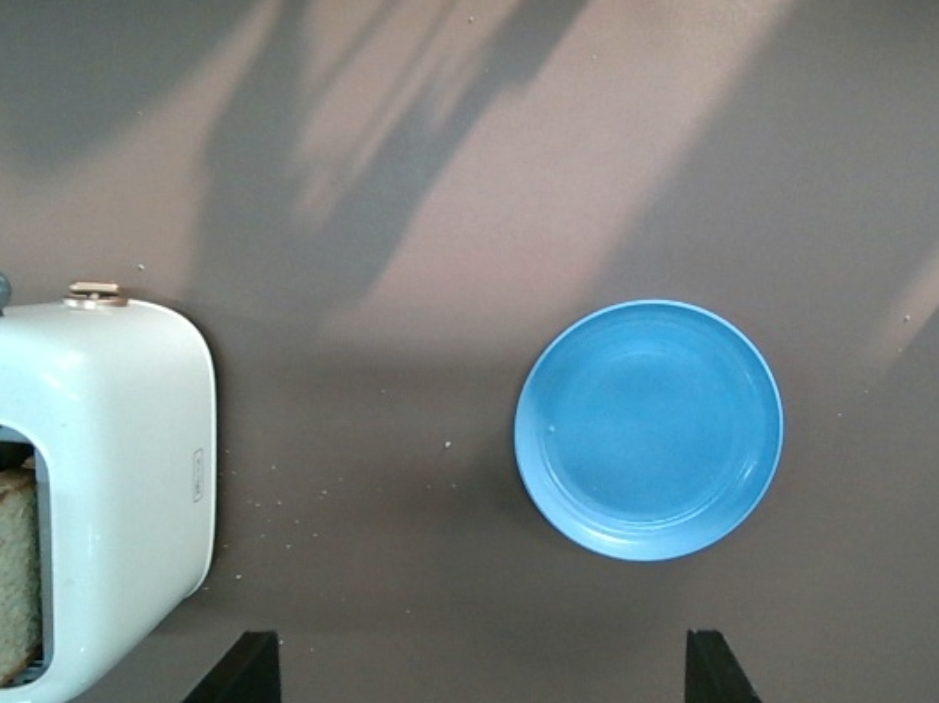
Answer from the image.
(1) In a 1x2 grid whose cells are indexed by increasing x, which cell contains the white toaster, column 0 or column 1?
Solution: column 0
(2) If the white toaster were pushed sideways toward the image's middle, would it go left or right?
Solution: right
